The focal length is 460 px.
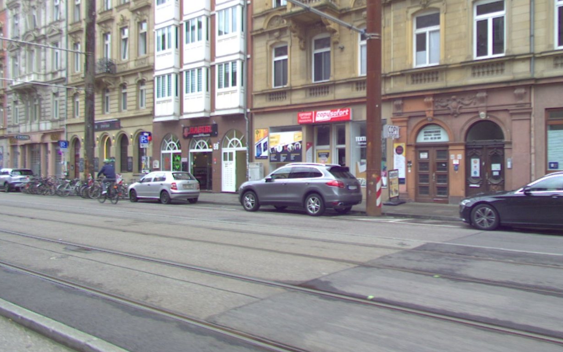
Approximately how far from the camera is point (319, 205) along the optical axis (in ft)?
49.1

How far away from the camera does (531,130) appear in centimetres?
1465

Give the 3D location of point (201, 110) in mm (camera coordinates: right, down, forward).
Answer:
(-4356, -3495, 25907)

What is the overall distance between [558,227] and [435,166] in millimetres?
7693

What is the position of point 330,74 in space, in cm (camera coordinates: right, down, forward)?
(224, -445, 2040)

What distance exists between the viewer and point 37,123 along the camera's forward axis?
41.0 metres

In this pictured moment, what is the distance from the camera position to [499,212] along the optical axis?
34.7ft

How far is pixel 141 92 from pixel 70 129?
31.1 feet

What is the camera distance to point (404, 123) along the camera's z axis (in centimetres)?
1779

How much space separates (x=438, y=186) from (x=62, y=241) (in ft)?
42.0

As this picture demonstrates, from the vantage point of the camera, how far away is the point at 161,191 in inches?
820

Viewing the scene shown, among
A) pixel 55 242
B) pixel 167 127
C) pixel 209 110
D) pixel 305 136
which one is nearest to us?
pixel 55 242

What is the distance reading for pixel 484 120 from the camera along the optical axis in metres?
15.7

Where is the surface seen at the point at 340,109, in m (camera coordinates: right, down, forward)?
(2.67, -2.86, 20.09)

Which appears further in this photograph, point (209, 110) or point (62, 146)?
point (62, 146)

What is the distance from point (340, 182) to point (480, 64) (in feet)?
21.9

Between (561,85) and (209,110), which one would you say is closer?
(561,85)

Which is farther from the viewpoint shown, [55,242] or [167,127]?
[167,127]

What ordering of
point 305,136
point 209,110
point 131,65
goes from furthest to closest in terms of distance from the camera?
point 131,65, point 209,110, point 305,136

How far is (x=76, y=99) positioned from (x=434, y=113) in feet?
97.5

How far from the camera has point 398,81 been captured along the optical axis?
17958mm

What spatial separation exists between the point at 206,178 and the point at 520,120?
19.3 metres

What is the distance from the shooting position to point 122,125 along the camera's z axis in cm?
3224
